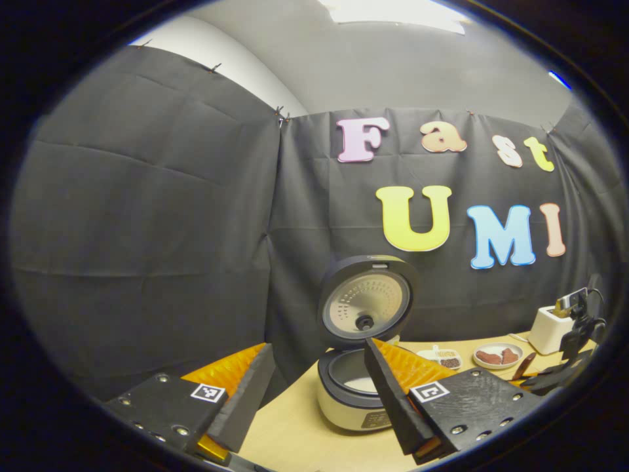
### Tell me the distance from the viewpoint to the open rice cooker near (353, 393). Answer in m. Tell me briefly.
Approximately 0.294 meters.

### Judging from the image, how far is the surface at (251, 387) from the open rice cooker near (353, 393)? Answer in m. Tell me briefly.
Around 0.340 meters.

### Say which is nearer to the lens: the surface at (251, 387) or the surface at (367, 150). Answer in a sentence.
It's the surface at (251, 387).

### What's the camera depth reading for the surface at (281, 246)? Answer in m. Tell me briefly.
Somewhere near 1.044 meters.

